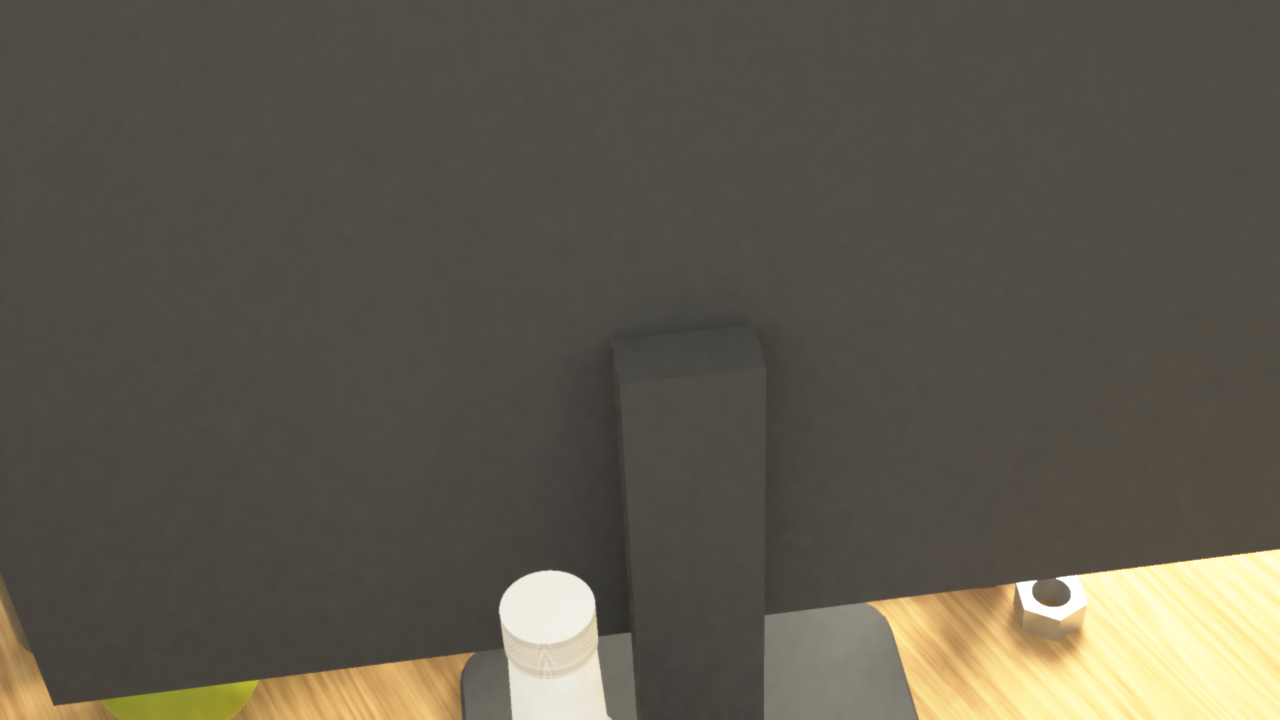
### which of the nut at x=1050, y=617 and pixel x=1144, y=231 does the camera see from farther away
That's the nut at x=1050, y=617.

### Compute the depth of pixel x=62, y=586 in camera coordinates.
About 762mm.

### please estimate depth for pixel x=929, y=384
Somewhere near 751mm.

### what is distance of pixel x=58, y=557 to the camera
The depth is 751mm.

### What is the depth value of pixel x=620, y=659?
I'd estimate 940mm.

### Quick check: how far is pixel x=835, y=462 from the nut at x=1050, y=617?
It's about 226mm.

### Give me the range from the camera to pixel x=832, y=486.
Its depth is about 782mm.

